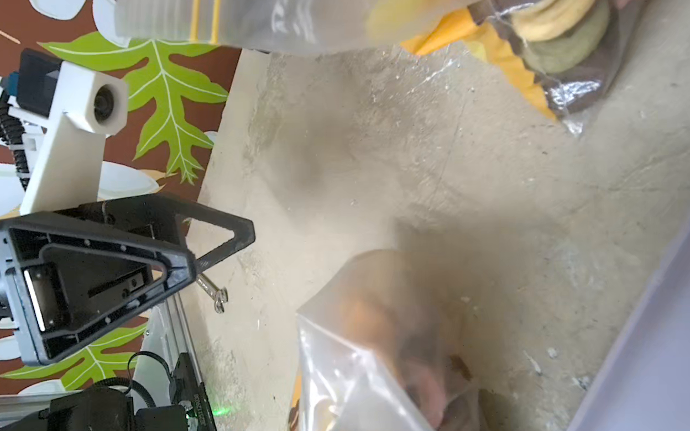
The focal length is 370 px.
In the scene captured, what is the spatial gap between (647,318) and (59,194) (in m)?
0.287

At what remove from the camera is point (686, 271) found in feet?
0.448

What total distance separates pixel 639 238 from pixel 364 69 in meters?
0.212

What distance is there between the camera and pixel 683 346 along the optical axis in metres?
0.132

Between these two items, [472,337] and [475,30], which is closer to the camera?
[475,30]

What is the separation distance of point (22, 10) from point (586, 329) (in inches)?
24.11

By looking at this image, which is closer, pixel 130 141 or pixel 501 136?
pixel 501 136

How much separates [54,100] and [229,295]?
27.5 cm

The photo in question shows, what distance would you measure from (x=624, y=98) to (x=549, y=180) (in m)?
0.039

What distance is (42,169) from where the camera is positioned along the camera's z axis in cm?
19.4

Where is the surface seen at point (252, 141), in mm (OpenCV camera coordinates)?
(-111, -81, 443)

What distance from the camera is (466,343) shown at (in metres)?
0.194

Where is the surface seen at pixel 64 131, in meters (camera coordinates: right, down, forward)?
(-0.156, -0.043, 0.199)

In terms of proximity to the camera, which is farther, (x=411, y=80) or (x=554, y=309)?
(x=411, y=80)

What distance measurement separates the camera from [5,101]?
0.674 feet

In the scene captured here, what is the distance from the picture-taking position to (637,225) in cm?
15.1

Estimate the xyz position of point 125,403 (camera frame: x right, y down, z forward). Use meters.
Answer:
(-0.247, 0.197, 0.386)

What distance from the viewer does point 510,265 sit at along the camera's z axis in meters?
0.185

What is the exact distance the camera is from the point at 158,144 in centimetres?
57.0

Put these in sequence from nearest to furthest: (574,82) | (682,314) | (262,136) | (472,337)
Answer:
(682,314) < (574,82) < (472,337) < (262,136)

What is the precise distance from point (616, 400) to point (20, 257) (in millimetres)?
251

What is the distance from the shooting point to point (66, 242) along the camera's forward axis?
6.34 inches

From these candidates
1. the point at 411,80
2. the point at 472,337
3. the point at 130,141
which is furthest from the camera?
the point at 130,141
